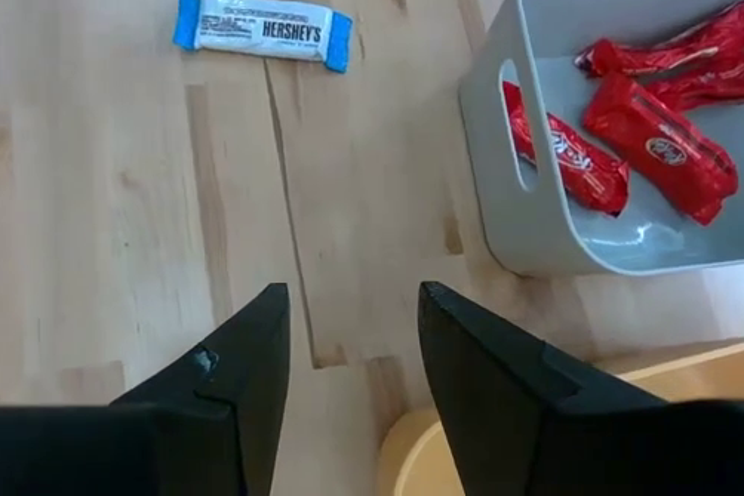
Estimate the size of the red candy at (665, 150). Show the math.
Actual size: about 8.5 cm
Edges: (596, 93), (724, 198)
Apparent size = sqrt((724 - 596)^2 + (198 - 93)^2) = 166 px
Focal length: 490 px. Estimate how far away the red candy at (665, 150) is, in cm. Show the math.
Depth = focal length * actual size / apparent size = 490 * 8.5 / 166 = 25.1 cm
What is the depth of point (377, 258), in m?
0.25
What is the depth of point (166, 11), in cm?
26.3
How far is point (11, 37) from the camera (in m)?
0.25
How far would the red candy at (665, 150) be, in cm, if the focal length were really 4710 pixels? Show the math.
Depth = focal length * actual size / apparent size = 4710 * 8.5 / 166 = 241.2 cm
